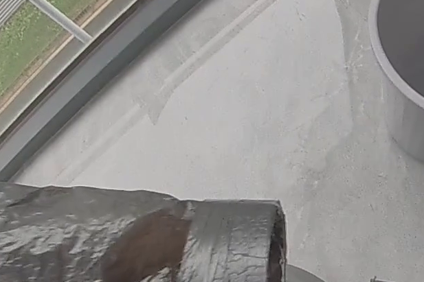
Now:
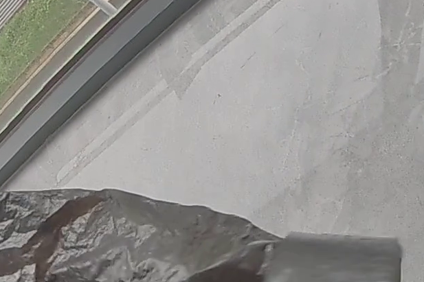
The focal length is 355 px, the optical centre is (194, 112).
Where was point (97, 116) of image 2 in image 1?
[73, 141]
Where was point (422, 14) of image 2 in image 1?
[369, 37]
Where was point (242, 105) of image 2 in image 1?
[207, 126]
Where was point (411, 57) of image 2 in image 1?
[360, 77]
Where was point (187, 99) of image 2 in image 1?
[156, 123]
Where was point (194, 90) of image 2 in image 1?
[163, 113]
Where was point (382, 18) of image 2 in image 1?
[333, 42]
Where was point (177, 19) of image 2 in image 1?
[146, 48]
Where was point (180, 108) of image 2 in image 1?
[150, 131]
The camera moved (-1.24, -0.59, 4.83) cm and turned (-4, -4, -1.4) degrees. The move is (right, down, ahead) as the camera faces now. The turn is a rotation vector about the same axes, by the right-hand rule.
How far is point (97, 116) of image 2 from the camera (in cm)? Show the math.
In image 1: (73, 141)
Lens distortion: too large to triangulate
Estimated depth ~ 71.9 cm
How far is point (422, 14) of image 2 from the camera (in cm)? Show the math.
In image 1: (369, 37)
Lens distortion: too large to triangulate
Estimated depth ~ 48.2 cm
